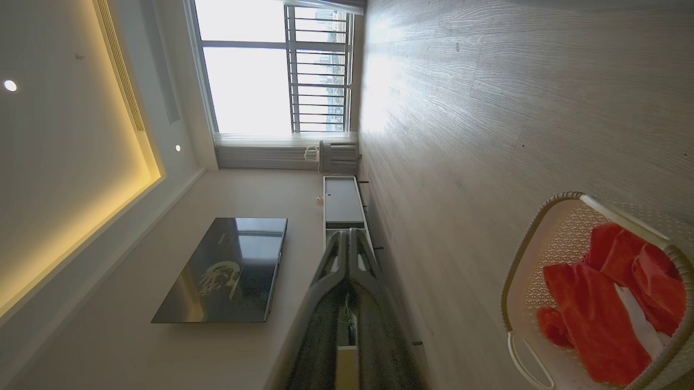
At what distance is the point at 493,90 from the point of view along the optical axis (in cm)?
77.0

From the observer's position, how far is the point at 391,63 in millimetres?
1871

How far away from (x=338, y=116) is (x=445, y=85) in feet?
8.879

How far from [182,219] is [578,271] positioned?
308.5 centimetres

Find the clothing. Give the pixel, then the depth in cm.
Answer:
(596, 320), 37.0 cm

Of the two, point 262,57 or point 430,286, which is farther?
point 262,57

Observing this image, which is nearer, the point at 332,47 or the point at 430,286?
the point at 430,286

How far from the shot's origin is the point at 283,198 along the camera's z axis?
294.1 cm

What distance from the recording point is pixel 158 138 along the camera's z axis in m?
3.044

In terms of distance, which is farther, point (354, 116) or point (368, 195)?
point (354, 116)

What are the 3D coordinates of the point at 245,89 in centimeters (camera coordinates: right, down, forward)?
(-130.4, -136.2, 346.4)

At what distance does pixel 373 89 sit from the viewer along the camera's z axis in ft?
8.341

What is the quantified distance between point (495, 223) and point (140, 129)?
3.438m

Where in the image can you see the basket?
[512, 277]

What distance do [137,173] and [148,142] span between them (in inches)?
13.98

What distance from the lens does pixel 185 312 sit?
1694 millimetres

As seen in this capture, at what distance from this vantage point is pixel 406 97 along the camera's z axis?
62.43 inches

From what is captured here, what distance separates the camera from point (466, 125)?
92.7 centimetres

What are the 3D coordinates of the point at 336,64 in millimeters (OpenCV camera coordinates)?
(-118, -1656, 3407)
